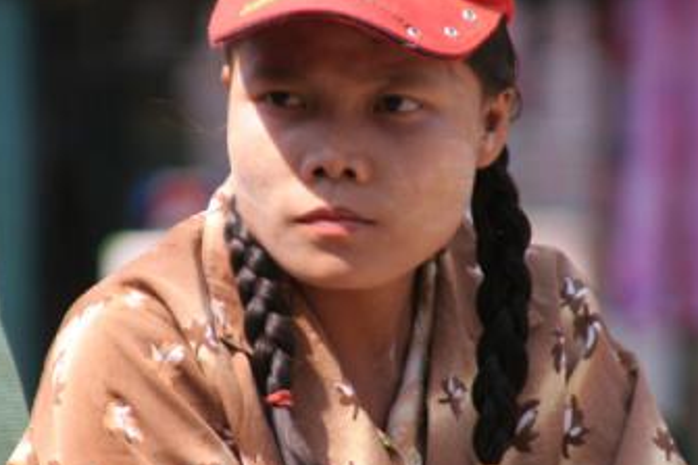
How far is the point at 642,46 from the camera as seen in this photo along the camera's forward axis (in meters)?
12.5

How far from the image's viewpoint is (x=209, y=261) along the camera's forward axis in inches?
193

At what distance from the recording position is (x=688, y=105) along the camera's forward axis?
12396 millimetres

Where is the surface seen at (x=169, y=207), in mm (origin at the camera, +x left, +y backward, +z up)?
(521, -13711, 73)

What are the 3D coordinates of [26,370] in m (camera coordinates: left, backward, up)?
(0.90, -13.15, -0.38)

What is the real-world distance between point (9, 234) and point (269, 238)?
8283mm

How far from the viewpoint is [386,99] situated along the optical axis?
4.73 meters

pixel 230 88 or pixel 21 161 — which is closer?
pixel 230 88

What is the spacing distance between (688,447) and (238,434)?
27.5ft

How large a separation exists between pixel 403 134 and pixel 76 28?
8.74 metres

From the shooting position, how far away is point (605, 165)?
12.9 meters

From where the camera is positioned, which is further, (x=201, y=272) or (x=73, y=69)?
(x=73, y=69)

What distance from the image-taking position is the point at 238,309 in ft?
15.9

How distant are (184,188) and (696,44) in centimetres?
207

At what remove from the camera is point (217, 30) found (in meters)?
4.67

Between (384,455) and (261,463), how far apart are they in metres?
0.18

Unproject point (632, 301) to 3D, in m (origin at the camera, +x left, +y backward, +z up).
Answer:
(-0.75, -12.51, -0.18)

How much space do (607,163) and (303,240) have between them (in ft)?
27.0

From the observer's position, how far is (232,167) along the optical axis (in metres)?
4.81

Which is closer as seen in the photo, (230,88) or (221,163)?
(230,88)

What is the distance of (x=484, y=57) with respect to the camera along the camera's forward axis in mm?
4916
